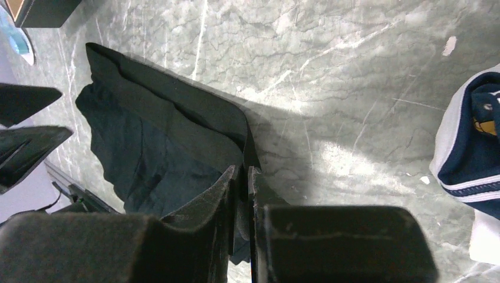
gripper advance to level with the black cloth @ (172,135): 91 mm
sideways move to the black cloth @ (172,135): left: 79 mm
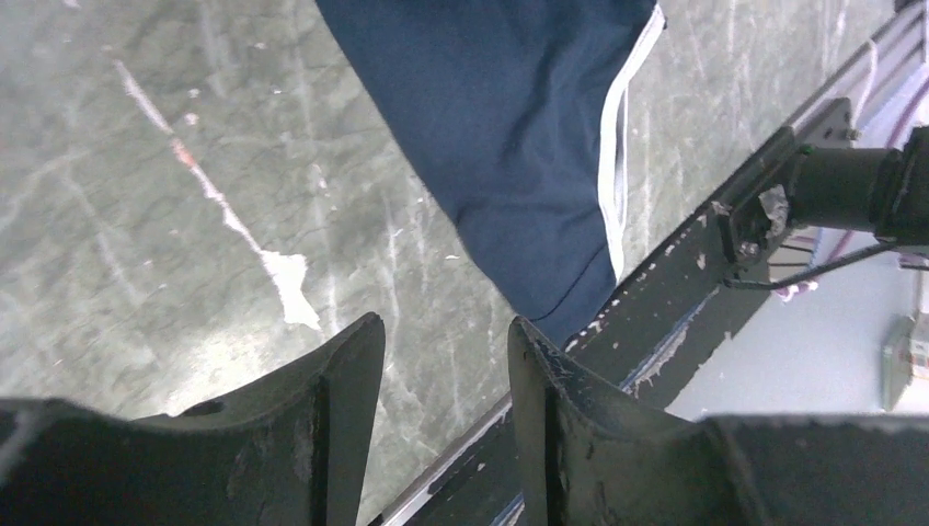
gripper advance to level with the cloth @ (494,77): 121 mm
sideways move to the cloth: right: 19 mm
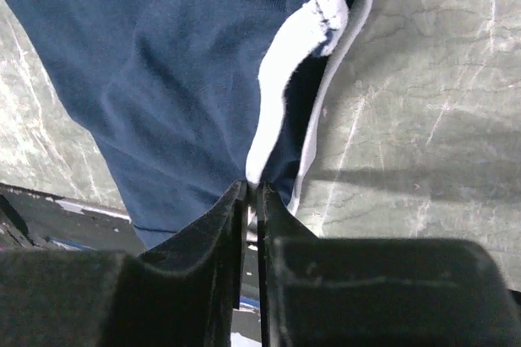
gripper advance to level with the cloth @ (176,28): 28 mm
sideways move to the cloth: left: 26 mm
